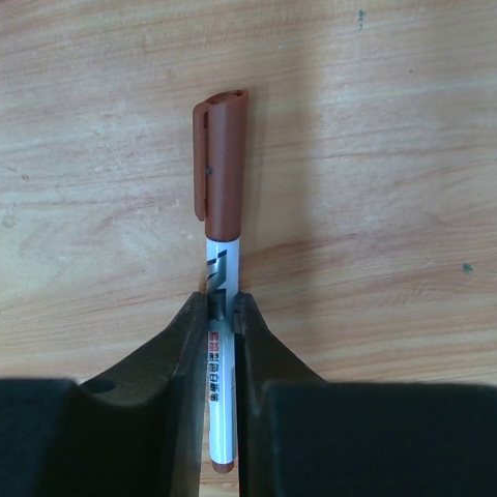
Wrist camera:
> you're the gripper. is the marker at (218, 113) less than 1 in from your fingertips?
No.
